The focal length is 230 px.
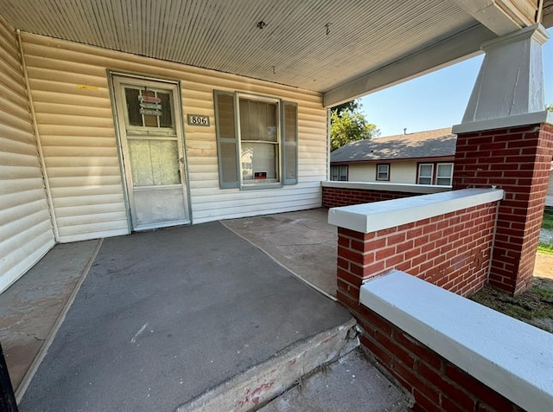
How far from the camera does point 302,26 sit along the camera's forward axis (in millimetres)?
2680

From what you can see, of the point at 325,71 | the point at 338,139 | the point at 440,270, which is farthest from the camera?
the point at 338,139

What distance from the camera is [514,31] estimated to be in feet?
7.29

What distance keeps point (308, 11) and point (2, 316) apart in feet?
11.8

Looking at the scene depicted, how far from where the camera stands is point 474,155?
2439 millimetres

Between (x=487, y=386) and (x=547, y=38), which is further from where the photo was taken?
(x=547, y=38)

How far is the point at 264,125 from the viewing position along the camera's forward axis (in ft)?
14.5

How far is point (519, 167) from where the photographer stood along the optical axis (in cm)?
214

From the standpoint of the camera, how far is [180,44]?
2939 millimetres

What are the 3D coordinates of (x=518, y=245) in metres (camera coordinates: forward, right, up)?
(2.20, 2.31, -0.38)

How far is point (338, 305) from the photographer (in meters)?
1.50

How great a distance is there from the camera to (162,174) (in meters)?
3.47

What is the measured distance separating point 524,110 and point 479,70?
0.72 m

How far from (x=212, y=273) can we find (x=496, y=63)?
3.52 meters

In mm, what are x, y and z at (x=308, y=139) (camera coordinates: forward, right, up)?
(4840, 680, 1386)

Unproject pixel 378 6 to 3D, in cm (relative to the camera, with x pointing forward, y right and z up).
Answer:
(238, 105, 205)

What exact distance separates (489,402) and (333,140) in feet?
63.0

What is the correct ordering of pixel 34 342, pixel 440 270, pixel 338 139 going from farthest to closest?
pixel 338 139, pixel 440 270, pixel 34 342

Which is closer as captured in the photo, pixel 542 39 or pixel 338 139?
pixel 542 39

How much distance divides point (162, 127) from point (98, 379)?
319cm

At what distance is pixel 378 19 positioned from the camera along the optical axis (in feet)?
8.46

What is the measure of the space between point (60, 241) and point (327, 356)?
3.43 m

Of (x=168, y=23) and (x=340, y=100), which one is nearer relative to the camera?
(x=168, y=23)
